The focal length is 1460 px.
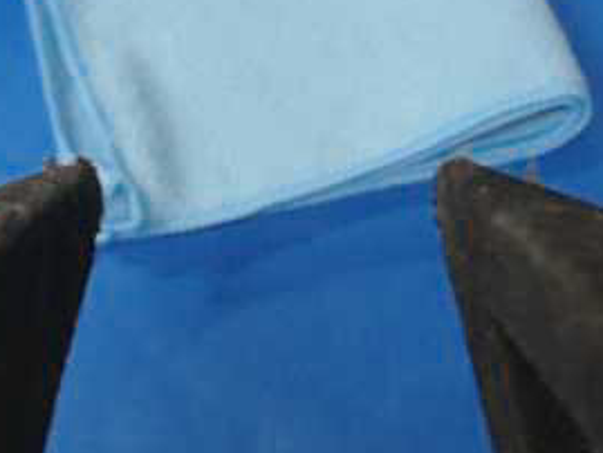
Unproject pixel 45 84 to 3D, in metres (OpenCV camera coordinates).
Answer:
(-0.074, -0.041, 0.420)

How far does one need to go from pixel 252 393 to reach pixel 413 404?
40mm

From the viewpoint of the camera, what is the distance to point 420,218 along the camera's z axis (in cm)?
39.2

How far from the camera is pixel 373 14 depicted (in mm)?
422

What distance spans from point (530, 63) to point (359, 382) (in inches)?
4.01

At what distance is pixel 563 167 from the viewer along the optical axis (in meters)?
0.398

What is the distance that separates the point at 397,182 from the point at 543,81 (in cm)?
4.8

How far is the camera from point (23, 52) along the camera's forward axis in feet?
1.446

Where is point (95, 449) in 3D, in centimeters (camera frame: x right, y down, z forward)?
(-5.0, 5.4, 36.0)

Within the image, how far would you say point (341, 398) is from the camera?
1.188 ft

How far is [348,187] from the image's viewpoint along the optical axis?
39.5 centimetres

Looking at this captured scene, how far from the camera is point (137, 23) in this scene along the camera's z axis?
16.88 inches

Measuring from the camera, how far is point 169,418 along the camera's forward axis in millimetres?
363

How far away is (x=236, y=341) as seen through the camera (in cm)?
37.4

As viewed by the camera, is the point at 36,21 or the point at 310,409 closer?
the point at 310,409

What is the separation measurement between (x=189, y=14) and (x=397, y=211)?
0.091 m

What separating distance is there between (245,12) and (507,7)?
0.252ft

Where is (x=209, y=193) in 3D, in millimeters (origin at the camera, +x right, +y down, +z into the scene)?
(-25, -9, 390)

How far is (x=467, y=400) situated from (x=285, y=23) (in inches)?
5.07
